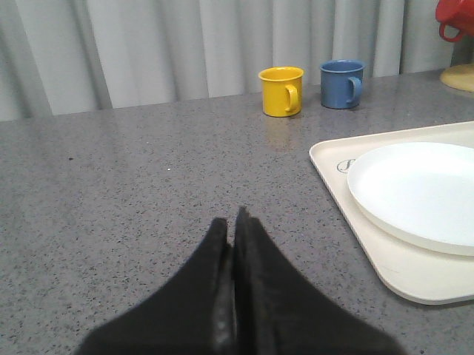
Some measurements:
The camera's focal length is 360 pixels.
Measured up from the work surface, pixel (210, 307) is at 7.4 inches.
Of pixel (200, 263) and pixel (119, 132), pixel (200, 263) is higher.
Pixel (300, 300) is 7.2 inches above the work surface.
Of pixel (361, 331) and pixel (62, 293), pixel (361, 331) is higher.
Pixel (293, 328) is 7.4 inches above the work surface.
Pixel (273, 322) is 7.4 inches above the work surface.
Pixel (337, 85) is 1.6 inches above the work surface.
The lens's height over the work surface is 9.6 inches.
